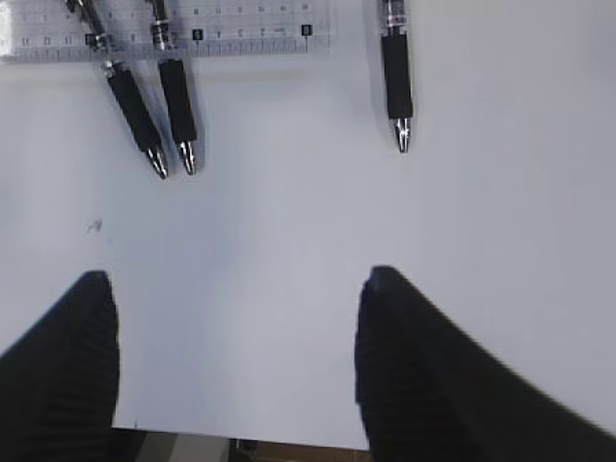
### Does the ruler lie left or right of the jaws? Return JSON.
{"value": "right"}

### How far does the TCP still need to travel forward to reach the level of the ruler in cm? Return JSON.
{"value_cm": 20.8}

